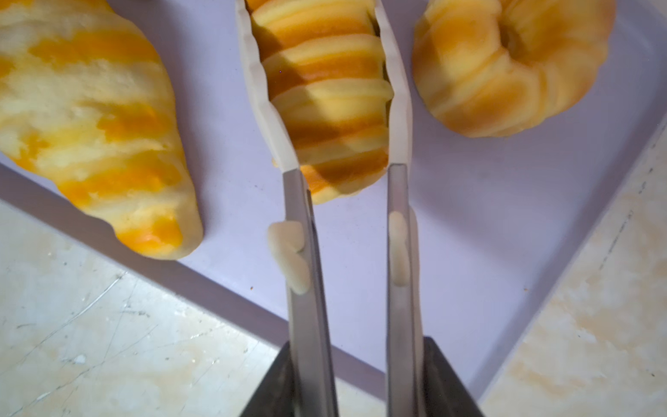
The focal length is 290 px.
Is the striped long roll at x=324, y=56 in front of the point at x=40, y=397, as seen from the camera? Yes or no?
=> Yes
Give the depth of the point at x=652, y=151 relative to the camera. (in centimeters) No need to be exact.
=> Approximately 17 centimetres
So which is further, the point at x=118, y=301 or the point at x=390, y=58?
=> The point at x=118, y=301
